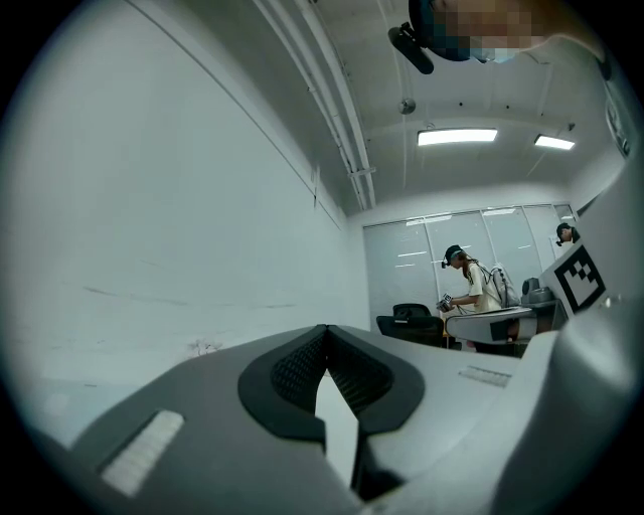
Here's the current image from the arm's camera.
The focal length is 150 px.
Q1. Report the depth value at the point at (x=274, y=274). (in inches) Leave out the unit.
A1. 32.4

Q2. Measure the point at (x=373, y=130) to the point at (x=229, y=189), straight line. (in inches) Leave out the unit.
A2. 93.7

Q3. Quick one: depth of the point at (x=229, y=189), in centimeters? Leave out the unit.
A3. 59.2

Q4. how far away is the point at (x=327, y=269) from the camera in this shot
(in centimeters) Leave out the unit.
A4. 156.6

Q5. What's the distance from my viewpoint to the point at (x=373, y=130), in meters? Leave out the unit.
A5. 1.863

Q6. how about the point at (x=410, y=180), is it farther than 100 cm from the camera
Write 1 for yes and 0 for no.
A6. 1

